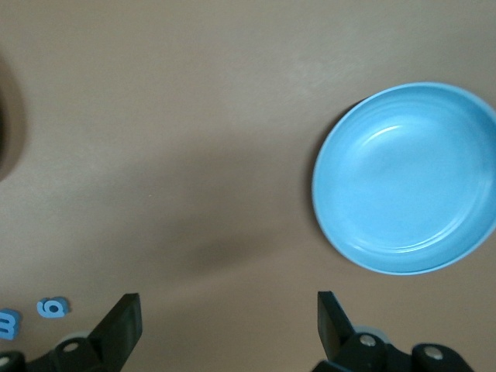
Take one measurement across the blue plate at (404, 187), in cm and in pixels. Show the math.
True size ~ 19.6 cm
Edges: (404, 84), (404, 274)
Size in the image = 274 - 84 = 190 px
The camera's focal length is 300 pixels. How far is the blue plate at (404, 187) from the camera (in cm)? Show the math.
Distance from the camera = focal length * true size / size in the image = 300 * 19.6 / 190 = 30.9 cm
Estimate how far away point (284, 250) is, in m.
0.347
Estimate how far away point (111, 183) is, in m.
0.337
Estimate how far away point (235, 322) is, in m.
0.369
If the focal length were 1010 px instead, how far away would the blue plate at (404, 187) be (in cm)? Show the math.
Distance from the camera = focal length * true size / size in the image = 1010 * 19.6 / 190 = 104.2 cm
